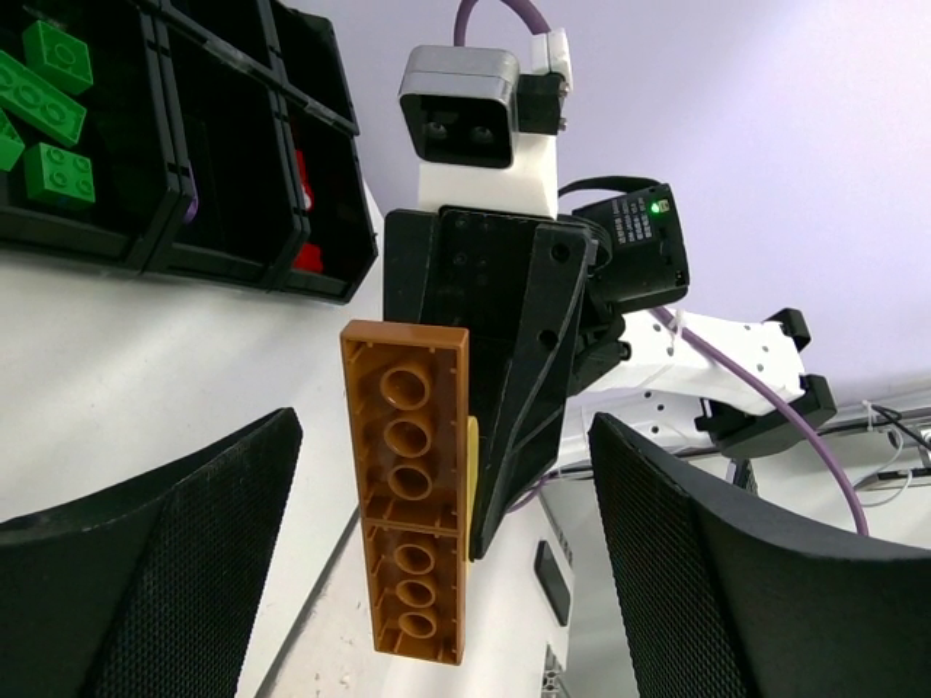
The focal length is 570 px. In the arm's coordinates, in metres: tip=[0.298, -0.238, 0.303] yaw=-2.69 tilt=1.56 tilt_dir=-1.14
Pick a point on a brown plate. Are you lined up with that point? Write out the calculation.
Brown plate: at (410, 487)
Spot straight below the gripper: (438, 420)
Error right in the picture ≈ 0.020 m, ignoring height (the point only appears left of the landing spot because of the viewpoint)
Error up in the picture ≈ -0.006 m
Picture right, in the arm's axes = (cos(yaw), sin(yaw)) = (cos(-2.69), sin(-2.69)) = (-0.900, -0.436)
Picture up, in the arm's axes = (-sin(yaw), cos(yaw)) = (0.436, -0.900)
Move = error right × picture right + error up × picture up = 0.020 × (-0.900, -0.436) + (-0.006) × (0.436, -0.900) = (-0.021, -0.003) m
Target = tip + move = (0.298, -0.238) + (-0.021, -0.003) = (0.277, -0.241) m
Length of the move = √((-0.021)² + (-0.003)²) = 0.021 m
Lined up (within 0.02 m)? 0.021 ≥ 0.02, so no
